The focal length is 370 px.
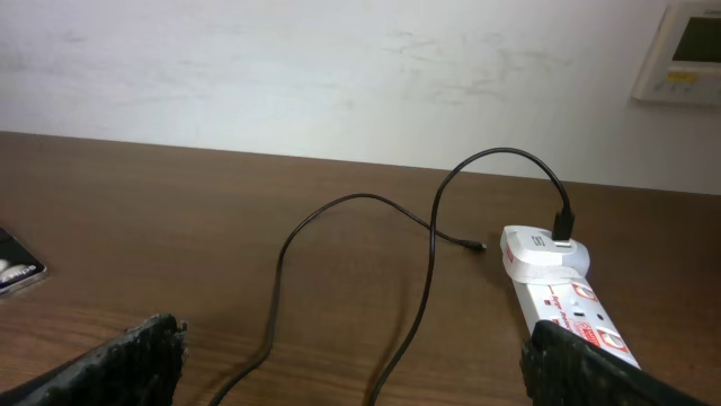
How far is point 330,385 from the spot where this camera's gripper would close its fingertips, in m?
0.202

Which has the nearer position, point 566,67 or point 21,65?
point 566,67

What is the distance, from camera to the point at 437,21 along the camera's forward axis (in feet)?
1.702

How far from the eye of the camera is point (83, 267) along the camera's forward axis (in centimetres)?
36.8

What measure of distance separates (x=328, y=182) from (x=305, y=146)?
0.104m

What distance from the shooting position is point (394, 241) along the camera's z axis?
434mm

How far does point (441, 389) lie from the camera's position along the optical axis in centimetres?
27.0

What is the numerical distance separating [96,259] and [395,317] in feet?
1.034

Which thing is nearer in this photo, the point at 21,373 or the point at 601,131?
the point at 21,373

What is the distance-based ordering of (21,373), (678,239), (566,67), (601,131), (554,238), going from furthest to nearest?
(601,131), (566,67), (678,239), (554,238), (21,373)

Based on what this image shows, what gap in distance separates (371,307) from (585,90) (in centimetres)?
46.0

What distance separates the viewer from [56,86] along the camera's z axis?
630mm

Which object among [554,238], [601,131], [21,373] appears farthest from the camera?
[601,131]

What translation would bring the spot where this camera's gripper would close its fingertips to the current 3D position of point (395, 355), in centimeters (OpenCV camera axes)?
(3.1, 8.9, 19.8)

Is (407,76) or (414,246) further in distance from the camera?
(407,76)

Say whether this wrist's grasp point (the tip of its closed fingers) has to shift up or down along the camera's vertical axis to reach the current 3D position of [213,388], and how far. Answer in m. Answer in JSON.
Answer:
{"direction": "down", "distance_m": 0.100}

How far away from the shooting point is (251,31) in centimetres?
55.4

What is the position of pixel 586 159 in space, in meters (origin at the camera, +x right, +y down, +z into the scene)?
(0.369, -0.068, 0.585)

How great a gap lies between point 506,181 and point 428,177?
0.130 meters

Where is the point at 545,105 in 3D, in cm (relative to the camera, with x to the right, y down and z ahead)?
(28.6, -14.7, 55.3)

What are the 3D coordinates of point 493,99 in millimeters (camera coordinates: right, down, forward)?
(210, -157, 559)

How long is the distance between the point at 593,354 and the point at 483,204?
1.549ft

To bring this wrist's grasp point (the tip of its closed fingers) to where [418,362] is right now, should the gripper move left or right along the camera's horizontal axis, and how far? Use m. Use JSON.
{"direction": "right", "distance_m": 0.049}

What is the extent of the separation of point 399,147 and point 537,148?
222 mm

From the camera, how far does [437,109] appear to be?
57.7 cm

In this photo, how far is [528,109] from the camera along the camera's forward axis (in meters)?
0.560

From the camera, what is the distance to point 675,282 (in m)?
0.392
